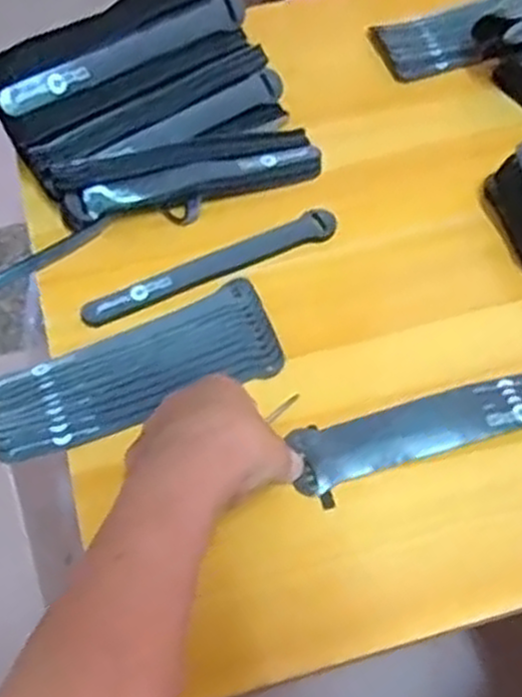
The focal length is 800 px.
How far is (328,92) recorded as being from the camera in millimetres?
707

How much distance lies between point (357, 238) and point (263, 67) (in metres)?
0.153

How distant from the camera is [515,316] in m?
0.588

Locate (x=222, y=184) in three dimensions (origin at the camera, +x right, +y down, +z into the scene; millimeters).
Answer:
(-28, -124, 637)

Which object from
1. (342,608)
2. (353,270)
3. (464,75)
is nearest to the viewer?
(342,608)

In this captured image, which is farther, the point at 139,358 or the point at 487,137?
the point at 487,137

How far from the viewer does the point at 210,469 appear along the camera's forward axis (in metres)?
0.405

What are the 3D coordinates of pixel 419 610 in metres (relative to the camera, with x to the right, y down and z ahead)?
(0.098, 0.162, 0.474)

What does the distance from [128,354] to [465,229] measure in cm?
28.7

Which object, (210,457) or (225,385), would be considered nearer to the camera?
(210,457)

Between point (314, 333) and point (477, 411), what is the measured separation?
0.485 feet

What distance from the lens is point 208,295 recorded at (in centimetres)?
59.2

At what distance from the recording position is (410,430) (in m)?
0.527

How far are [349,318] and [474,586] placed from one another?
0.235 meters

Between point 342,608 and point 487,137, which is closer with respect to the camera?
point 342,608

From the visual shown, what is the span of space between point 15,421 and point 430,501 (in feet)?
0.918

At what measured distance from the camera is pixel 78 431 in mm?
540

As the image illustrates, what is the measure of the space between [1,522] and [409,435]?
0.951 metres

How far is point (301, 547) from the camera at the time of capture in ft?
1.616

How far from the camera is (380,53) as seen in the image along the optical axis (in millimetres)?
729

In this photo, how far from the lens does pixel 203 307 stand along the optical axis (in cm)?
58.6

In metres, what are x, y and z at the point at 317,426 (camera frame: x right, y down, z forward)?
(0.038, 0.053, 0.534)

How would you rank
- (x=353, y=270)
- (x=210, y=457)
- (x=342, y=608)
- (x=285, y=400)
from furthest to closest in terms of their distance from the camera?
(x=353, y=270) → (x=285, y=400) → (x=342, y=608) → (x=210, y=457)
